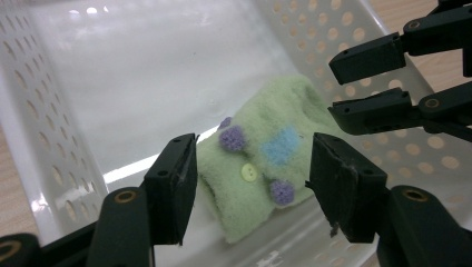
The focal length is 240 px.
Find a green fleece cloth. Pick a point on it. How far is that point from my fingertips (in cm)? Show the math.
Where the fingertips would meet: pixel (256, 149), depth ≈ 11.4 cm
Green fleece cloth: pixel (262, 167), depth ≈ 14.6 cm
Forward = object depth - fingertip depth = 14.6 - 11.4 = 3.2 cm
Right of the fingertips ≈ 0.6 cm
Down from the fingertips ≈ 1.3 cm
Straight-line distance = √(forward² + right² + down²) = √(3.2² + 0.6² + 1.3²) = 3.5 cm
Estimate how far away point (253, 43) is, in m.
0.23
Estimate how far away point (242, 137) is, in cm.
14.6
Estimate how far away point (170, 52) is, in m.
0.21
